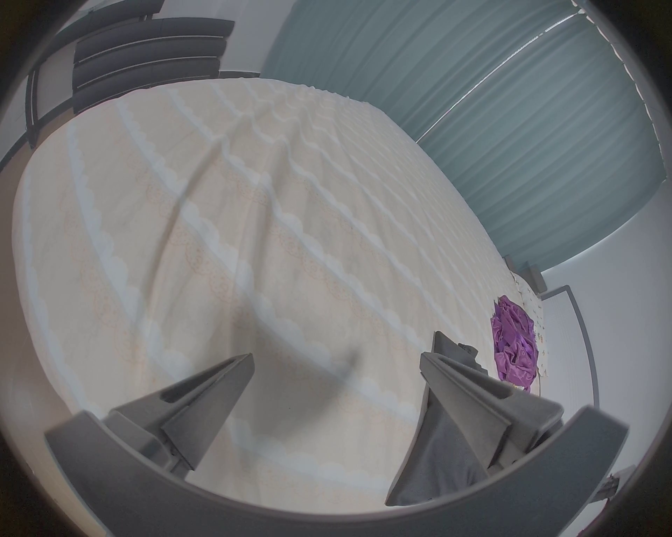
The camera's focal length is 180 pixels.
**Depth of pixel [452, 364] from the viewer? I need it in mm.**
Approx. 71 mm.

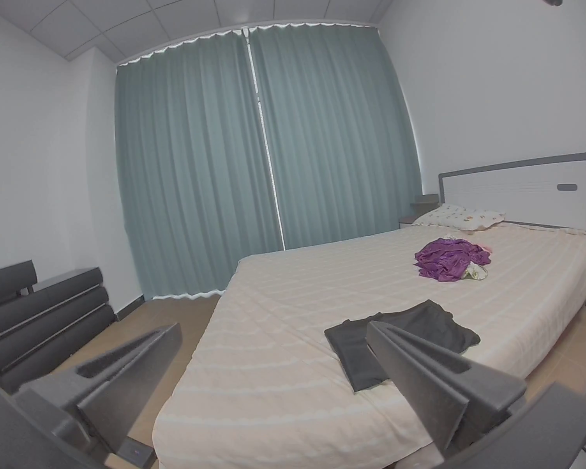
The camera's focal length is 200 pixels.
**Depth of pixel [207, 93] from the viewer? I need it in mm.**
Approx. 1685 mm.

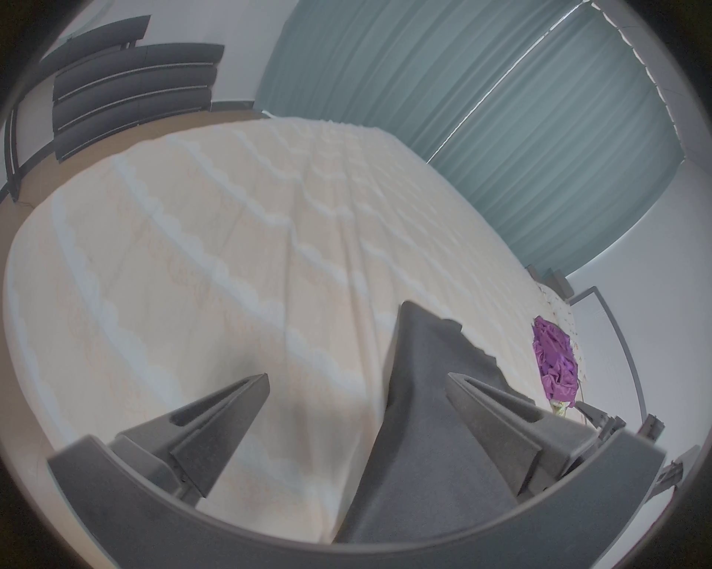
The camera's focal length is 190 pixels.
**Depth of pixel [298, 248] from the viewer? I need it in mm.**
Approx. 167 mm.

